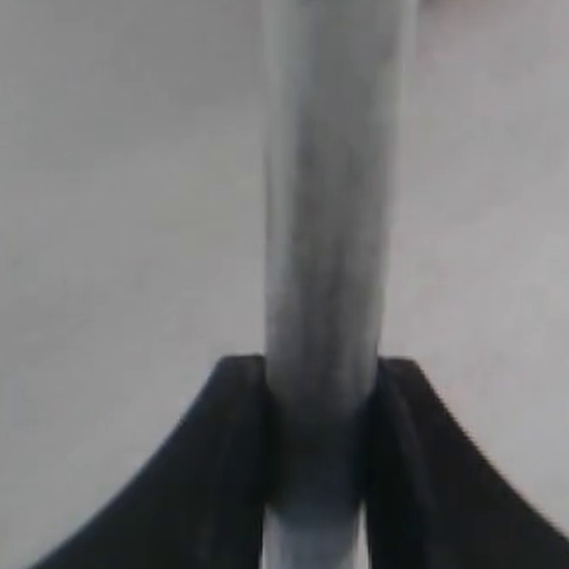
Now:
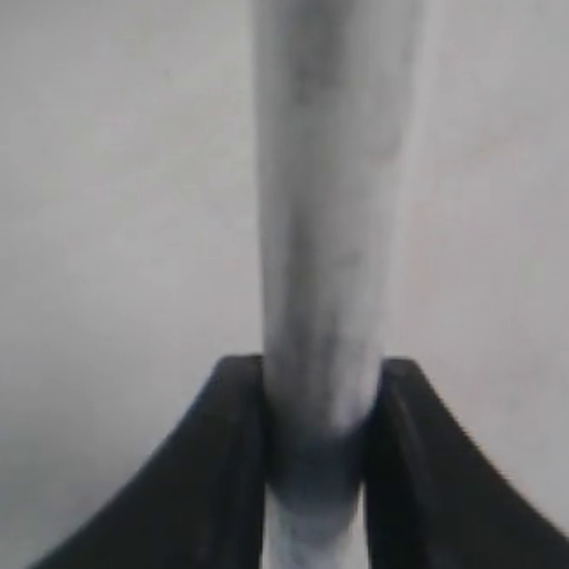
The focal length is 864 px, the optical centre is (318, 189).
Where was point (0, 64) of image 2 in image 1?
[196, 139]
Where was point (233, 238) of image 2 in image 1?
hidden
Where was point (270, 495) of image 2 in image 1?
moved
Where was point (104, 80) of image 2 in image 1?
[254, 153]
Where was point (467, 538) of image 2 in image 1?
on the gripper
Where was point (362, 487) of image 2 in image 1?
on the gripper
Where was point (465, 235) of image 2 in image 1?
[455, 267]
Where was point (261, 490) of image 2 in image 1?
on the gripper
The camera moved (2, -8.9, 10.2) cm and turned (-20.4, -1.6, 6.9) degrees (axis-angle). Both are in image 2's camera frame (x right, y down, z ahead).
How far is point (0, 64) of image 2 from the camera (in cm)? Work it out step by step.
In image 1: (196, 139)
Lens distortion: small
Corrected for the turn = (196, 139) rotated by (20.4, 1.6, -6.9) degrees = (186, -173)
Disparity in y = -173 - 64 = -237 px
Pixels from centre = -173 - 189 = -362 px
Depth = (focal length * move down - pixels from centre * move ahead) / disparity = (864 * (-8.9) - (-362) * 10.2) / (-237) = (-7689.6 - (-3692.4)) / (-237) = -3997.2 / (-237) = 16.9 cm
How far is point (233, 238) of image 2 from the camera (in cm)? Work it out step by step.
In image 1: hidden, so can't triangulate
Depth by eye ~ 17.6 cm
